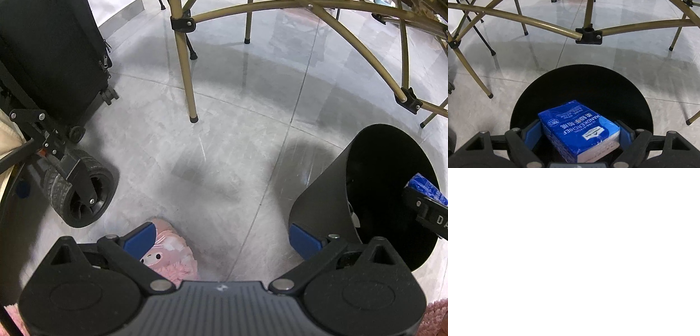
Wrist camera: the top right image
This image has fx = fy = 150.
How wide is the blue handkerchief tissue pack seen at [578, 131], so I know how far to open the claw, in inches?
About 2.0 in across.

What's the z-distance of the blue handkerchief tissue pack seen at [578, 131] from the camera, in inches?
That's 4.5 in.

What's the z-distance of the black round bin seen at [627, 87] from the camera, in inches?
The camera is 9.8 in from the black round bin seen at [627, 87].

